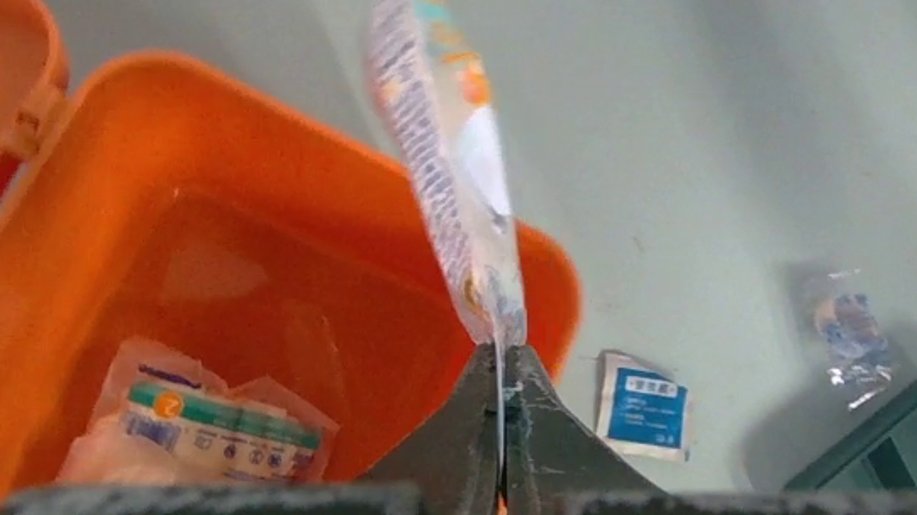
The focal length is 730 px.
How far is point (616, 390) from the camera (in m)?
0.365
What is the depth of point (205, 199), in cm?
31.2
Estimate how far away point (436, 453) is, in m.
0.089
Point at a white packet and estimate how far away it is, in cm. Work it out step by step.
Location: (644, 404)
Edge pixels: (599, 403), (690, 409)
Apparent span = √((690 - 599)² + (409 - 403)²) = 91 px
Real span ≈ 4.8 cm
Depth = focal length × real span / apparent span = 730 × 4.8 / 91 = 38.5 cm
